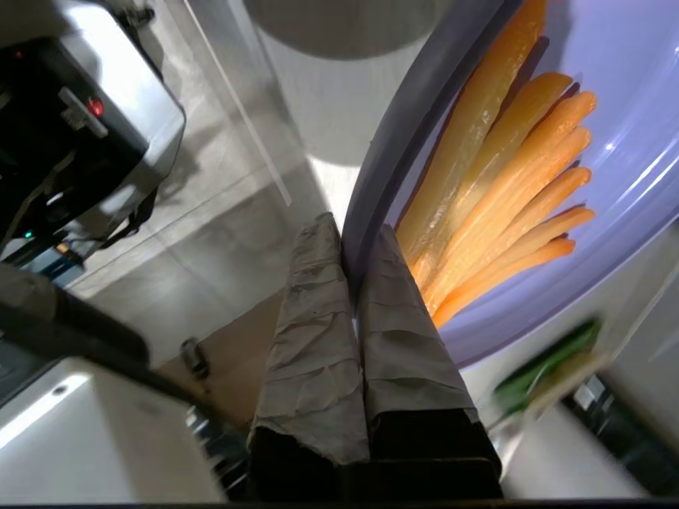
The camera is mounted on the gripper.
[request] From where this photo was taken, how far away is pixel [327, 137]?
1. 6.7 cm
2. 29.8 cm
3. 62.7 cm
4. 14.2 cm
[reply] 2
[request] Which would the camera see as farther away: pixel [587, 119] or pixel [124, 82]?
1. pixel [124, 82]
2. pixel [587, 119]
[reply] 1
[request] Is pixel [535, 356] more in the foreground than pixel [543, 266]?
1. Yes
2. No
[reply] 2
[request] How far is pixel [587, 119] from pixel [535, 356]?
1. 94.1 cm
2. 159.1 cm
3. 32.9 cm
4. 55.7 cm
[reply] 1
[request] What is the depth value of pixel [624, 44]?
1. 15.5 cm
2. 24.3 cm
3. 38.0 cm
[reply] 1
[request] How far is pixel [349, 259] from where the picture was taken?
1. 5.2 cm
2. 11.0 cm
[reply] 2
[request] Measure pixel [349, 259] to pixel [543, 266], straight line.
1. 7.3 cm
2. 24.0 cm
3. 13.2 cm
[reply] 3
